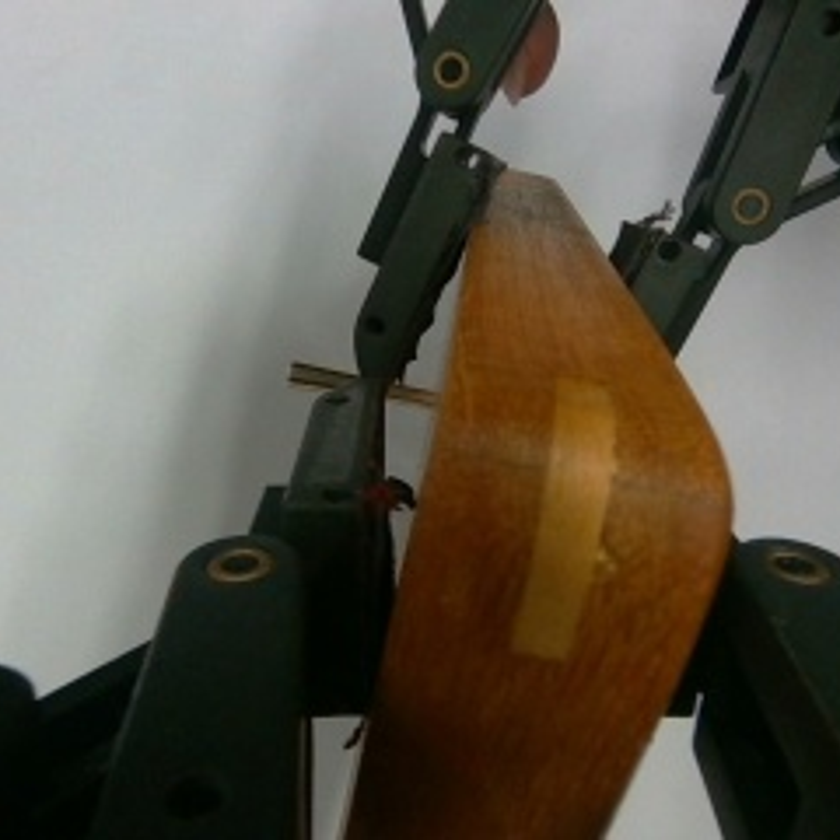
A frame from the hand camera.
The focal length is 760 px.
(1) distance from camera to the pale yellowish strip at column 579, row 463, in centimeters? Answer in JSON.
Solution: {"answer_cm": 6.0}
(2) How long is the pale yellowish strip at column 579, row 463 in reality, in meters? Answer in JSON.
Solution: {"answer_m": 0.023}
